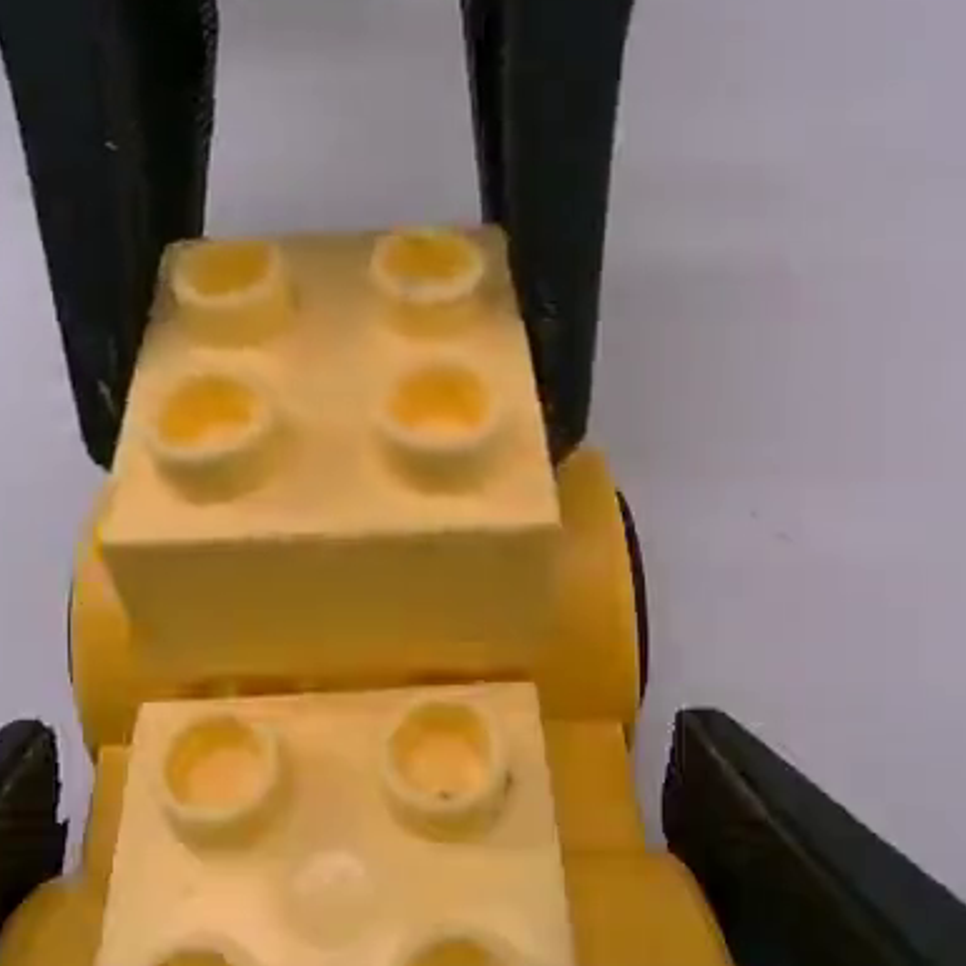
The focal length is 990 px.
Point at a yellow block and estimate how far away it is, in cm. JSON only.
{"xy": [327, 846], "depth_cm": 7.1}
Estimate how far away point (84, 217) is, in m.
0.079
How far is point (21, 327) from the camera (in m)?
0.183
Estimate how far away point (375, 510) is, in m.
0.073
